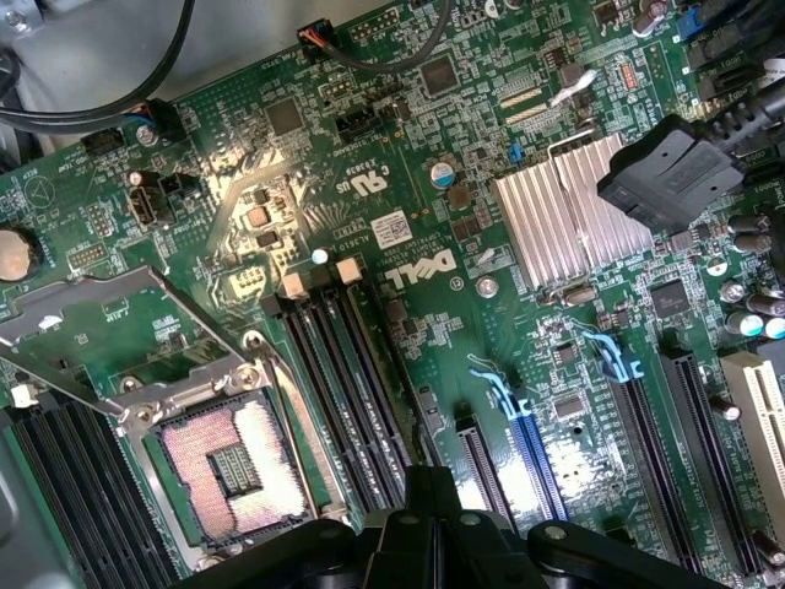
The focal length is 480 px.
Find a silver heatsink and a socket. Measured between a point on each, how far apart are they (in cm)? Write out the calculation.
Silver heatsink: at (564, 221), depth ≈ 16.8 cm
Socket: at (227, 471), depth ≈ 19.9 cm
Difference across the image ≈ 16.2 cm
Depth difference = 19.9 - 16.8 = 3.1 cm
Distance = sqrt(difference across the image^2 + depth difference^2) = sqrt(16.2^2 + 3.1^2) = 16.5 cm
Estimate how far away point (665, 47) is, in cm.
16.7
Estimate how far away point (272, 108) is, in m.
0.180
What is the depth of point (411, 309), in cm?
18.7
